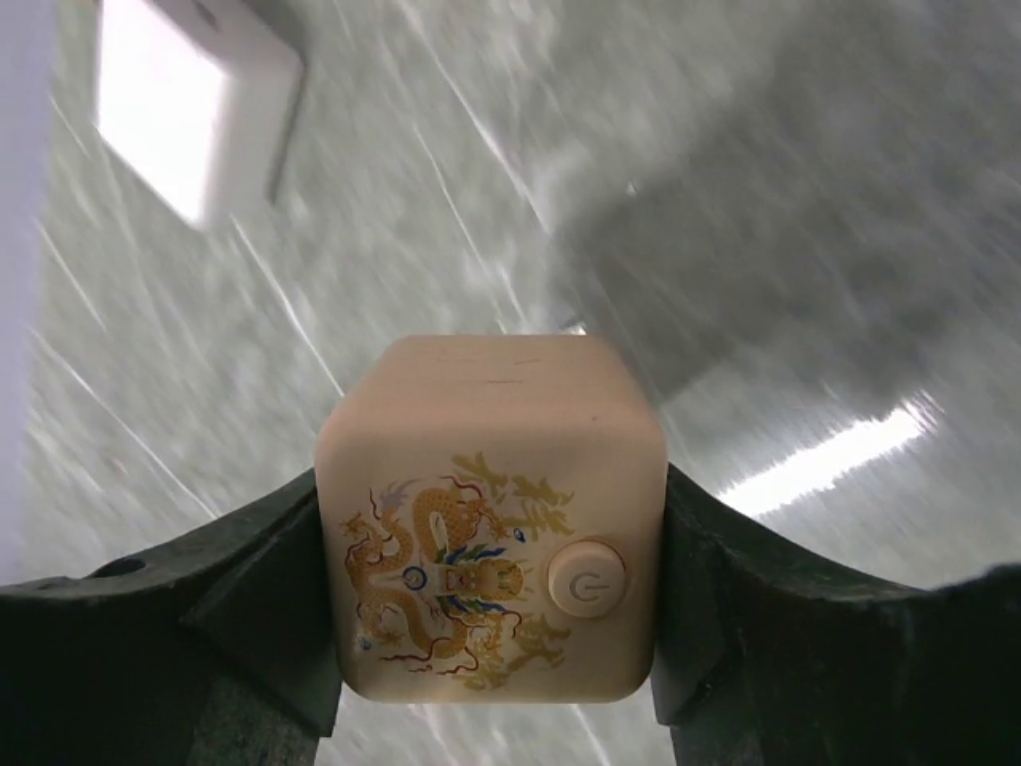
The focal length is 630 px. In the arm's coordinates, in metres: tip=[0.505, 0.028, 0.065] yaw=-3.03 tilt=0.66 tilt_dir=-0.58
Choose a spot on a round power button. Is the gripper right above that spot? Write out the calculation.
Round power button: pixel (586, 570)
Where the gripper would land: (588, 380)
Offset right in the image ≈ 0.041 m
Offset up in the image ≈ 0.017 m, after correcting for the viewing angle (in raw pixels, the point is below the landing spot)
Image right, in the arm's axes = (cos(yaw), sin(yaw)) = (cos(-3.03), sin(-3.03)) = (-0.994, -0.111)
Image up, in the arm's axes = (-sin(yaw), cos(yaw)) = (0.111, -0.994)
Move = offset right * image right + offset up * image up = 0.041 * (-0.994, -0.111) + 0.017 * (0.111, -0.994) = (-0.039, -0.021) m
Goal = tip + move = (0.505, 0.028) + (-0.039, -0.021) = (0.466, 0.007) m
Distance to move = sqrt((-0.039)^2 + (-0.021)^2) = 0.044 m
Lined up (within 0.02 m)? 0.044 >= 0.02, so no
